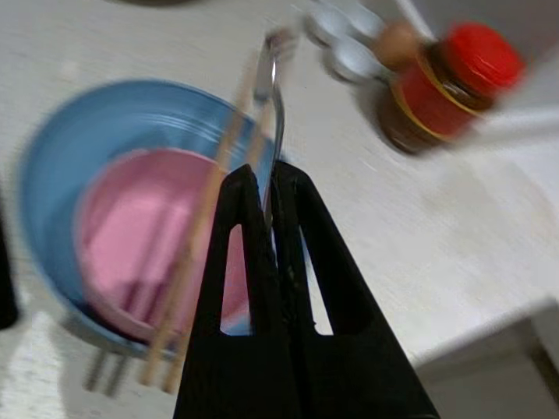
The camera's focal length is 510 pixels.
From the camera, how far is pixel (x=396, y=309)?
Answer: The depth is 35.3 centimeters.
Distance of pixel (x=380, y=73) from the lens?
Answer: 45.6 centimeters, roughly.
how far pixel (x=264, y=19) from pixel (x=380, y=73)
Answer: Just about 11.4 centimeters.
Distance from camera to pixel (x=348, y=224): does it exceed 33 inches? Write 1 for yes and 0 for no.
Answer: 0
